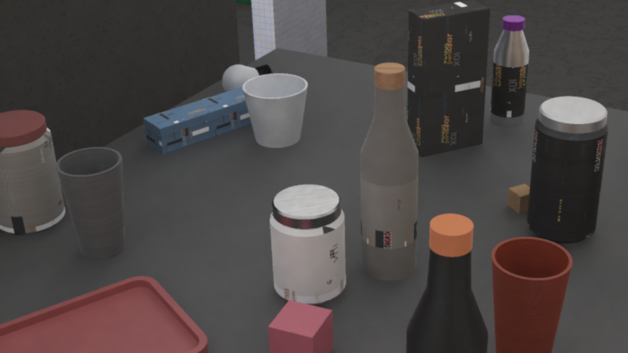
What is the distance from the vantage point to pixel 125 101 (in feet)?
4.814

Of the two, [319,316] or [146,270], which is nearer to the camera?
[319,316]

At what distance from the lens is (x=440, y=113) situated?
4.009ft

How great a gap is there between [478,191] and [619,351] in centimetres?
32.9

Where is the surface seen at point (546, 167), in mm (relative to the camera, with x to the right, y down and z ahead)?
(253, -10, 1005)

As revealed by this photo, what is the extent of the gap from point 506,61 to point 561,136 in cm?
31.4

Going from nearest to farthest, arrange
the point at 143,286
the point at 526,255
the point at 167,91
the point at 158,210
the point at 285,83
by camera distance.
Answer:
the point at 526,255, the point at 143,286, the point at 158,210, the point at 285,83, the point at 167,91

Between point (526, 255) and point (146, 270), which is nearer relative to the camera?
point (526, 255)

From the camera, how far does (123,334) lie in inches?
36.07

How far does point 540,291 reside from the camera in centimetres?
78.9

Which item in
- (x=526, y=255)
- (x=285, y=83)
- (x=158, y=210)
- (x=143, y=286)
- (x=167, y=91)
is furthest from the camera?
(x=167, y=91)

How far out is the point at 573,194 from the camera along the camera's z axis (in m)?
1.005

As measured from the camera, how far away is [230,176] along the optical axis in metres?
1.212

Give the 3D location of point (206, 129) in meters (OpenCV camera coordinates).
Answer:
(-0.152, -0.066, 1.307)

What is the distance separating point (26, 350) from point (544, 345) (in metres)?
0.493

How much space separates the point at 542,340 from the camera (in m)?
0.823

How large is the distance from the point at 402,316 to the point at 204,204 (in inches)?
13.08

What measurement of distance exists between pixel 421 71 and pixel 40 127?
0.477 meters

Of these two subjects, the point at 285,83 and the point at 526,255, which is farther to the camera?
the point at 285,83

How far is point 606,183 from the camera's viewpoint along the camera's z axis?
1.162 m

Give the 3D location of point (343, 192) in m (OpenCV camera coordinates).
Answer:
(0.038, 0.020, 1.164)

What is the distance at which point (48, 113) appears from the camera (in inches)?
52.38

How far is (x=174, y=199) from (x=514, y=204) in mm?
419
